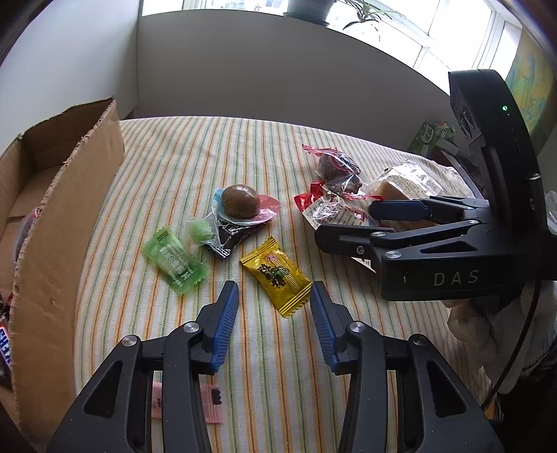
<question>Locate the yellow candy and estimate the distance from the camera (inches). If something is missing from the image, reply null.</question>
<answer>[277, 275], 5 inches</answer>
<question>If I'm looking through this camera, how far away is the spot at [100, 183] in inches? A rough figure will do.</question>
<answer>5</answer>
<question>Camera-to-spot at [246, 125] range in inches? A rough figure will do.</question>
<answer>9</answer>
